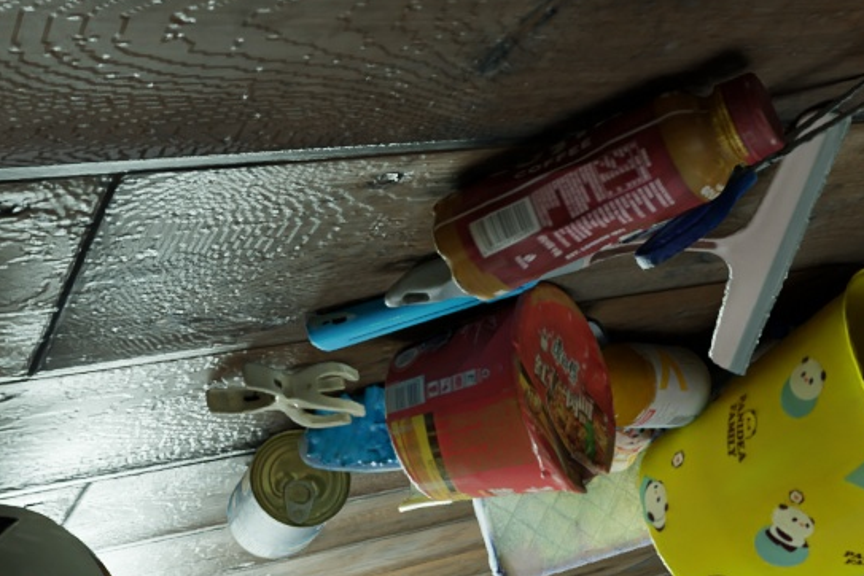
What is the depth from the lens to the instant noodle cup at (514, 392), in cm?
94.9
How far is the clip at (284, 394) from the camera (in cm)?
94.2
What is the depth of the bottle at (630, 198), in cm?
71.6
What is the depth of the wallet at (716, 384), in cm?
130.9
